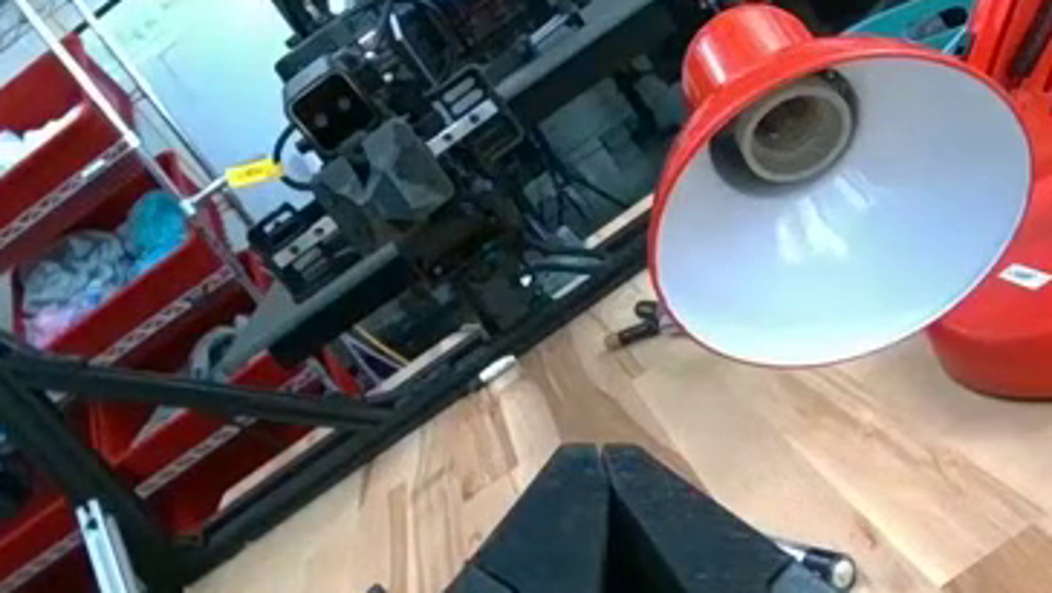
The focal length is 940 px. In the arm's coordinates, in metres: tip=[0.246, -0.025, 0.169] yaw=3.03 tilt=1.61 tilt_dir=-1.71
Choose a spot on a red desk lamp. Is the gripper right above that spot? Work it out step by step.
Red desk lamp: pixel (897, 201)
Going straight down, the gripper lands: below the image
Gap right in the image ≈ 0.098 m
Gap up in the image ≈ 0.227 m
Image right, in the arm's axes = (cos(yaw), sin(yaw)) = (cos(3.03), sin(3.03)) = (-0.994, 0.111)
Image up, in the arm's axes = (-sin(yaw), cos(yaw)) = (-0.111, -0.994)
Move = gap right * image right + gap up * image up = 0.098 * (-0.994, 0.111) + 0.227 * (-0.111, -0.994) = (-0.123, -0.215) m
Target = tip + move = (0.246, -0.025) + (-0.123, -0.215) = (0.123, -0.240) m
Length of the move = sqrt((-0.123)^2 + (-0.215)^2) = 0.248 m
Lined up (within 0.02 m)? 0.248 >= 0.02, so no
